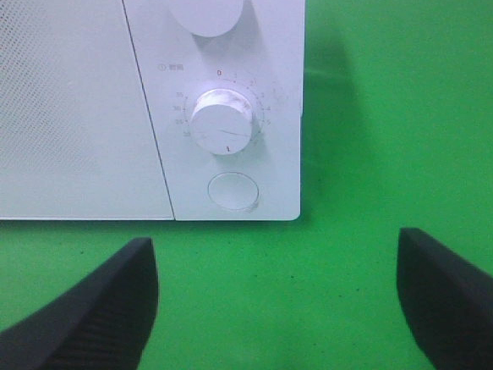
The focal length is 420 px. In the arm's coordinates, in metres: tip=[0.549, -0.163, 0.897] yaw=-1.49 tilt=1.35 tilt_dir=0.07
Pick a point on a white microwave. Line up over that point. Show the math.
White microwave: pixel (76, 91)
Where the gripper would land: below the picture
Error right in the picture ≈ -0.111 m
Error up in the picture ≈ 0.149 m
Picture right, in the arm's axes = (cos(yaw), sin(yaw)) = (cos(-1.49), sin(-1.49)) = (0.081, -0.997)
Picture up, in the arm's axes = (-sin(yaw), cos(yaw)) = (0.997, 0.081)
Move = error right · picture right + error up · picture up = -0.111 · (0.081, -0.997) + 0.149 · (0.997, 0.081) = (0.140, 0.123) m
Goal = tip + move = (0.549, -0.163) + (0.140, 0.123) = (0.689, -0.040) m
Length of the move = √(0.140² + 0.123²) = 0.186 m
Lined up to begin with (within 0.02 m)? 0.186 ≥ 0.02, so no
